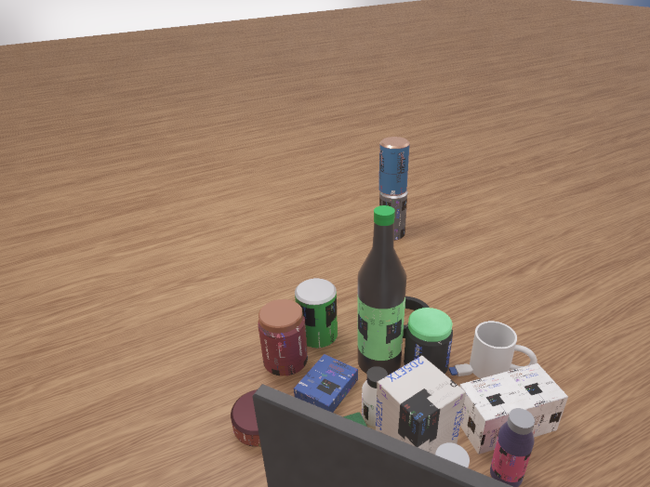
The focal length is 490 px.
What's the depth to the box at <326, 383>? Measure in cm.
78.2
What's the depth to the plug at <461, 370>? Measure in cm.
81.8
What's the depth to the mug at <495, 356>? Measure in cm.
77.7
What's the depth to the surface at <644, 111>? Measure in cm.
194.4
